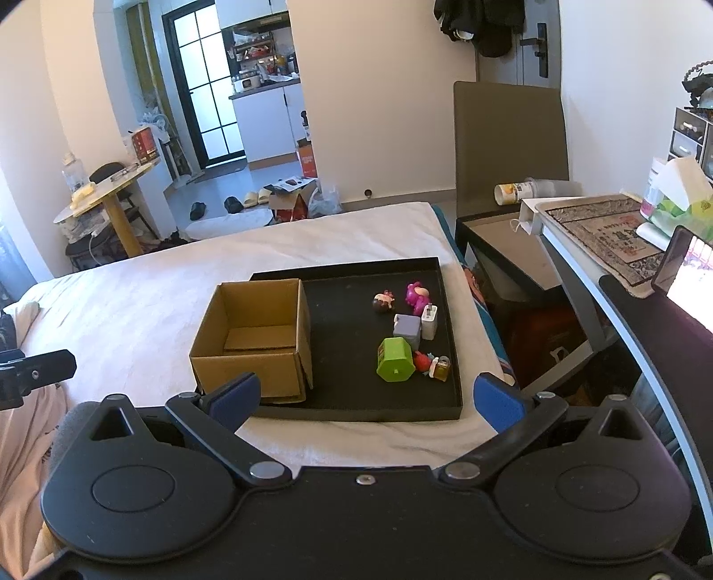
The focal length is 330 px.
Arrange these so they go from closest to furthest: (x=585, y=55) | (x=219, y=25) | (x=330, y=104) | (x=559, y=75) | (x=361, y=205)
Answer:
(x=585, y=55), (x=559, y=75), (x=330, y=104), (x=361, y=205), (x=219, y=25)

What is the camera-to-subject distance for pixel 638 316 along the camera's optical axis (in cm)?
21.2

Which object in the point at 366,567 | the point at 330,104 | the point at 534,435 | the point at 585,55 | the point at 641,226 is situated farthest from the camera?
the point at 330,104

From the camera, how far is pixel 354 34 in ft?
3.78

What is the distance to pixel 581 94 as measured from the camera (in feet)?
2.10

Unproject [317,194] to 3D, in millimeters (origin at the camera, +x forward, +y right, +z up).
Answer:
(1610, -243, 500)

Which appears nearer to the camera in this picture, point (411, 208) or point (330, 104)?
point (411, 208)

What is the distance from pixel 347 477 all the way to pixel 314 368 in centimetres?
43.9

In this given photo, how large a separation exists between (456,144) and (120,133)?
1687 mm

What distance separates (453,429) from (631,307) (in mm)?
254

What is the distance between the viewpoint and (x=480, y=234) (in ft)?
2.38

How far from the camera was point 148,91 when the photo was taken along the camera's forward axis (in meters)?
2.20

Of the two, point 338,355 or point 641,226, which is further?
point 338,355

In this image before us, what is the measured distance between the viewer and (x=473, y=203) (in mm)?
848

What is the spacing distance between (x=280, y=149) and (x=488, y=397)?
9.142 feet

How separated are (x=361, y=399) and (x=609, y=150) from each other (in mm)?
819

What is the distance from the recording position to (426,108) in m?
1.41

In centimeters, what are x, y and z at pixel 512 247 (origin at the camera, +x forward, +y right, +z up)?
(67.7, 32.1, 10.2)

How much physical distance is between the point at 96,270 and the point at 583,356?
144.1 centimetres

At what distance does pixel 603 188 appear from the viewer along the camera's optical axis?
2.235ft

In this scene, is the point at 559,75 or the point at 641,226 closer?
the point at 641,226

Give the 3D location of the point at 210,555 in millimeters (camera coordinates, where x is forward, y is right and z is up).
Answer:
(33, -23, -38)

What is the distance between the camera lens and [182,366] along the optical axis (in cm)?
50.6
